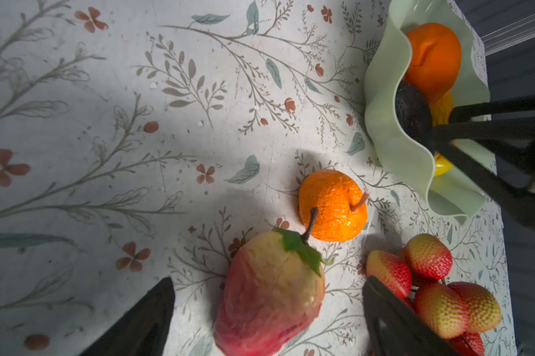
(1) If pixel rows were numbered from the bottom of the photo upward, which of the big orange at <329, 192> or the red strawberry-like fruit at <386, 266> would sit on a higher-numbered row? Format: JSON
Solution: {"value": "the big orange"}
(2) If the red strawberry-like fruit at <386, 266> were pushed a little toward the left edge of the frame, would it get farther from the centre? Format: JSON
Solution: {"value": "no"}
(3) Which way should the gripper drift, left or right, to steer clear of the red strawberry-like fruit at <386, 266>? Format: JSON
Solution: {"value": "left"}
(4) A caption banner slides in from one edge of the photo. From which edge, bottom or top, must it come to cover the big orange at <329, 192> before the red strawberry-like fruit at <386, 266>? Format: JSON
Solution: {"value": "top"}
